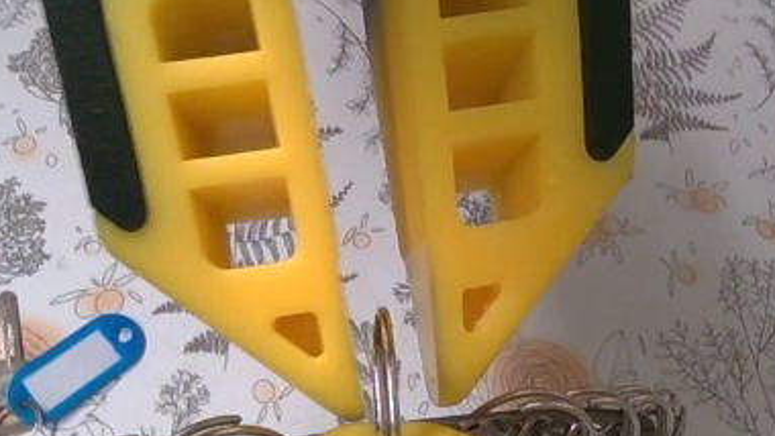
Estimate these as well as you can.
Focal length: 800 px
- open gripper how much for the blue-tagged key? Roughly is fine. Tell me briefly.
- My estimate is 2 centimeters.
